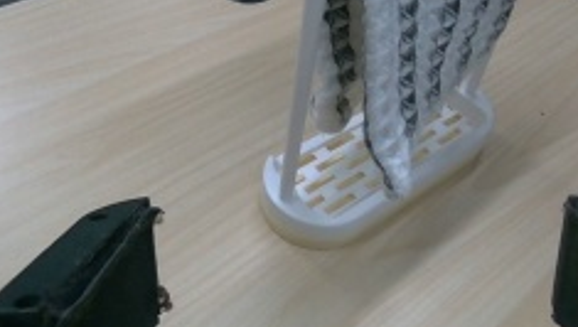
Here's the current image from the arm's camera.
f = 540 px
measured depth of the surface at x=178, y=124 - 35.1 cm
the surface at x=306, y=55 or the surface at x=530, y=60 farther away - The surface at x=530, y=60
camera-to-surface at x=11, y=60 distance - 38.3 cm
line length the surface at x=178, y=124 to the surface at x=40, y=197 - 9.3 cm
Euclidean the surface at x=11, y=60–the surface at x=306, y=55 - 26.6 cm
